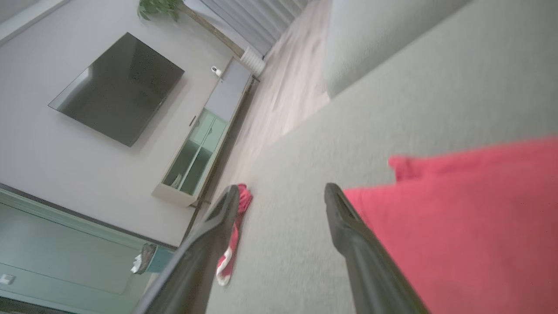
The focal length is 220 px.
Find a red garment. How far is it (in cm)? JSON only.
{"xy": [223, 276], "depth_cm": 36.5}
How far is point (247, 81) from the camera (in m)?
2.92
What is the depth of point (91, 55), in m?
2.16
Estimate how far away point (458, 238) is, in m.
0.09
